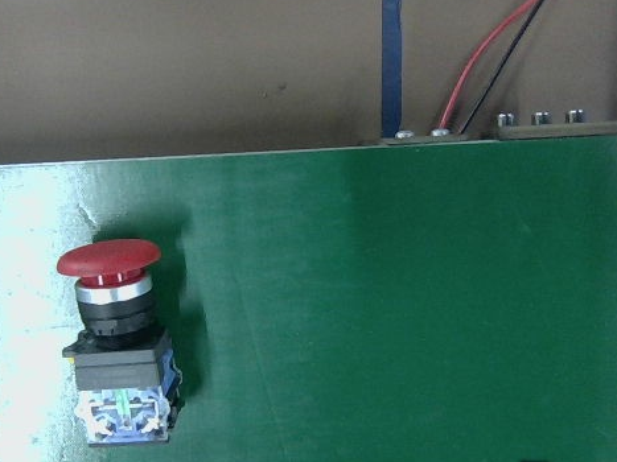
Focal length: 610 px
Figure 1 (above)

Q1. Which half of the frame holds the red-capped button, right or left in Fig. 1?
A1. Left

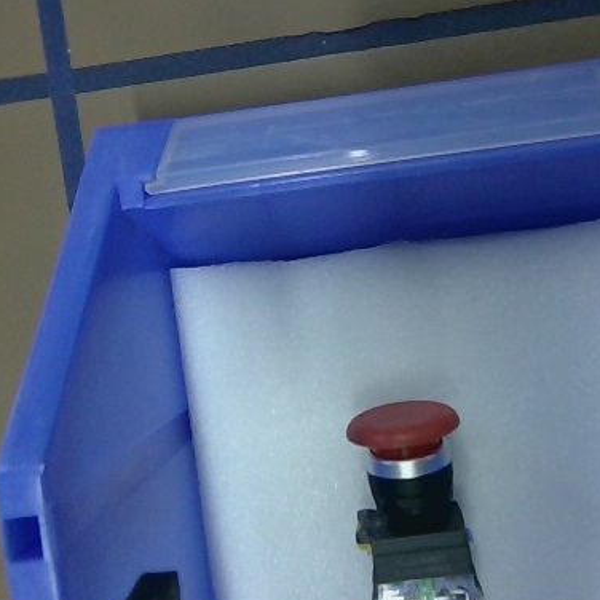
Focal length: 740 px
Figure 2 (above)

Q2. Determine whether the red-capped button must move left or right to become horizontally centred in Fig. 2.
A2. Left

